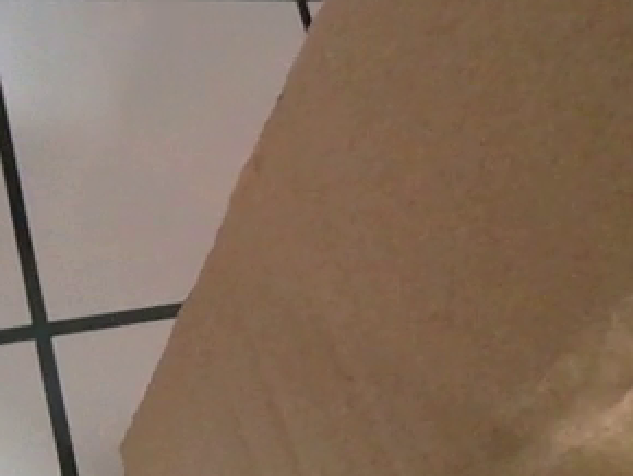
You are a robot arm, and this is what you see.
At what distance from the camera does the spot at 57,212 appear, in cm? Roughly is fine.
23 centimetres.
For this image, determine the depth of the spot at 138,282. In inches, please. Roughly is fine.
9 inches.
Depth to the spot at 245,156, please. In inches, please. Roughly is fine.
10 inches.
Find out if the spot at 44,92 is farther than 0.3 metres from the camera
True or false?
False.
